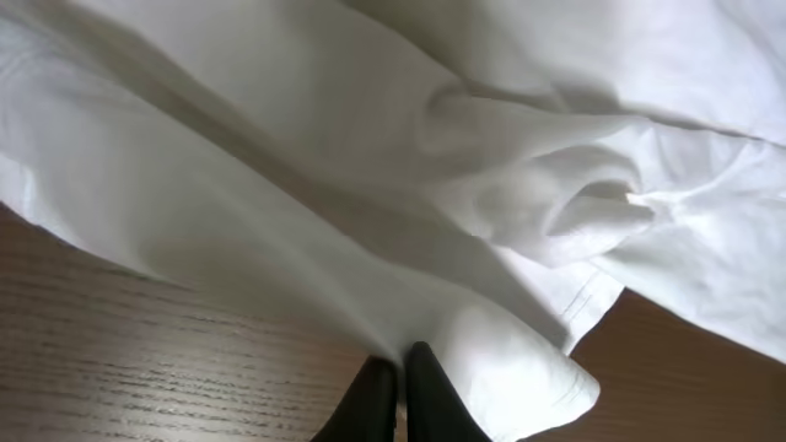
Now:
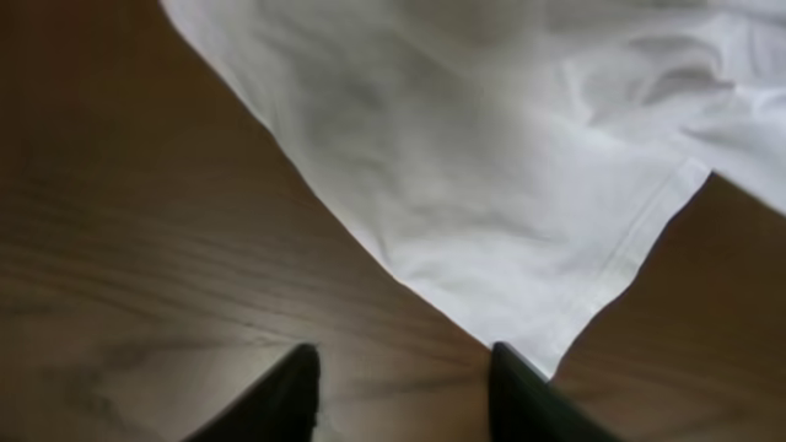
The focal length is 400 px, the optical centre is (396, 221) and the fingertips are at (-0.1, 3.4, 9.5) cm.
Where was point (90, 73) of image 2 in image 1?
out of view
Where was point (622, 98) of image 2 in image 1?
[526, 220]
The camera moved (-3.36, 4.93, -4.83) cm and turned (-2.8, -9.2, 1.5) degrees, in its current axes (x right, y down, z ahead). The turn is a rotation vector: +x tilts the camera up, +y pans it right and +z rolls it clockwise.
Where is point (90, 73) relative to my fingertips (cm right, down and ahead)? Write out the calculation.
Same point in image 1: out of view, so can't triangulate
Depth by eye ≈ 16.9 cm
Right of the camera ≈ -13.1 cm
Down from the camera ≈ -6.4 cm
Offset = (right, down, depth) - fingertips = (-13.1, -6.4, 16.9) - (-0.1, 3.4, 9.5) = (-13.0, -9.8, 7.4) cm
If I closed now, would that point be between the fingertips? no
